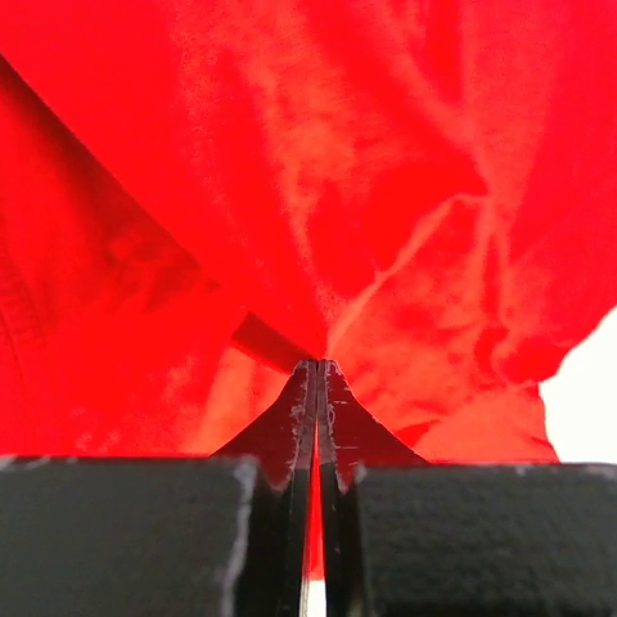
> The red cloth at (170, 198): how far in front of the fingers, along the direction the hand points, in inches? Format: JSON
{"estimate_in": 1.8}
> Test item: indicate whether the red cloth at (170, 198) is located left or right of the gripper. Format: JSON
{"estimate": "left"}
